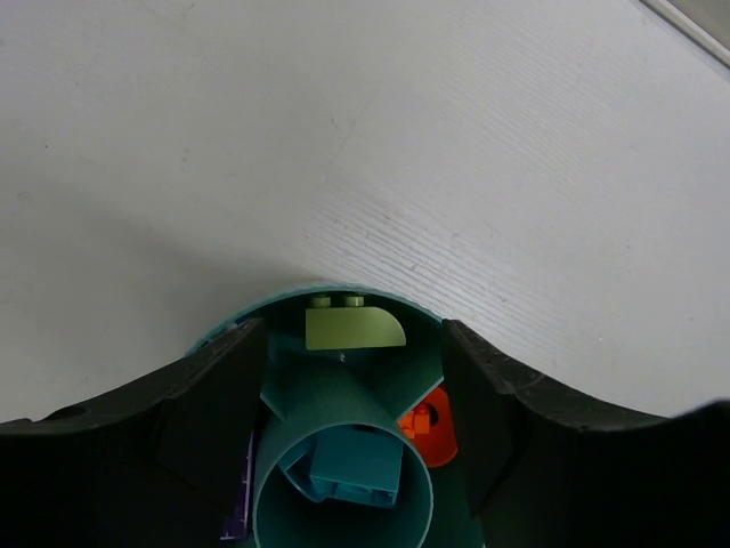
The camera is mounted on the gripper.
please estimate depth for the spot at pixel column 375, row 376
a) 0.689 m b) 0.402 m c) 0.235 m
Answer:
c) 0.235 m
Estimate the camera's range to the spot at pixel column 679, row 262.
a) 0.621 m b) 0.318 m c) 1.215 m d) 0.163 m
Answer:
b) 0.318 m
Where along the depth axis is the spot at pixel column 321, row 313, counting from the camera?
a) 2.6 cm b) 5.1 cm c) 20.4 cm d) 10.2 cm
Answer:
c) 20.4 cm
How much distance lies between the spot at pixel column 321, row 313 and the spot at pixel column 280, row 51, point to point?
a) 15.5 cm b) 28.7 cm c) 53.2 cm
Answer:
a) 15.5 cm
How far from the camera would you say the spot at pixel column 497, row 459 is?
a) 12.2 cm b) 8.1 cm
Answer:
b) 8.1 cm
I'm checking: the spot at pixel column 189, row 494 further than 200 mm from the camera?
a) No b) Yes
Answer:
a) No
